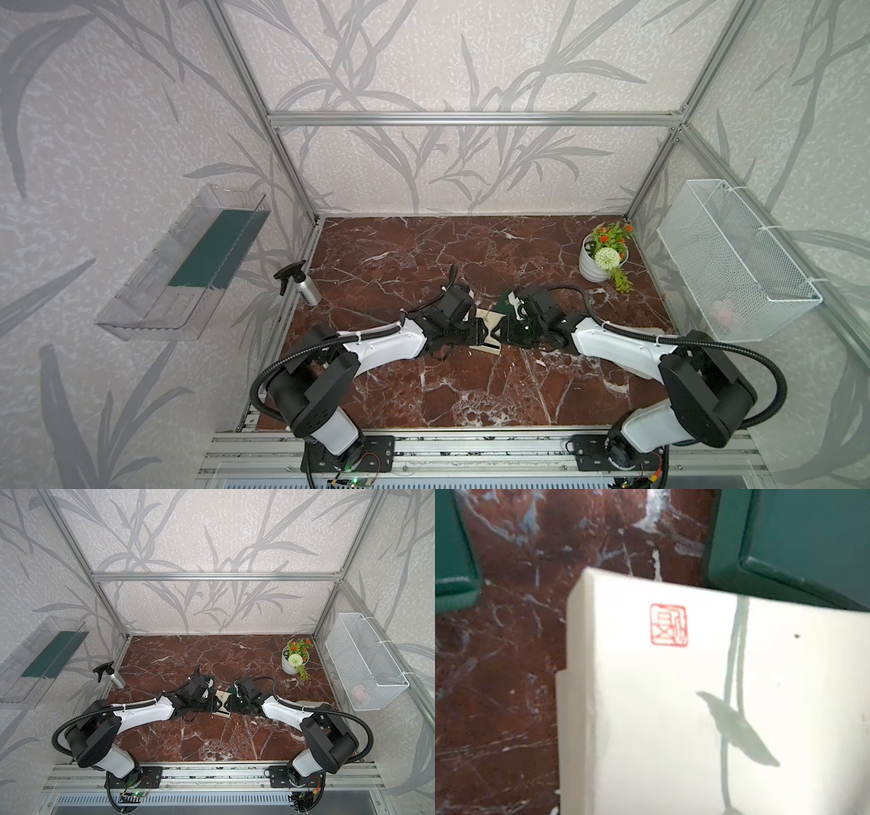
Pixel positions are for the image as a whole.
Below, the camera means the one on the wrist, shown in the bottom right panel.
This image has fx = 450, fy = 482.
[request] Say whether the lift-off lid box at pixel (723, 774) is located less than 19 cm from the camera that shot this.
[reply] yes
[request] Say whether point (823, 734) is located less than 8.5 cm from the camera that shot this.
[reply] no
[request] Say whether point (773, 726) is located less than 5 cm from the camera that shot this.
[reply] no
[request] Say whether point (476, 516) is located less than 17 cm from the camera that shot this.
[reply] yes
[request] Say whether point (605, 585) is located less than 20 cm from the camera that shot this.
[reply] yes
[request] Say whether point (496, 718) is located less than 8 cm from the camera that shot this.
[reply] no
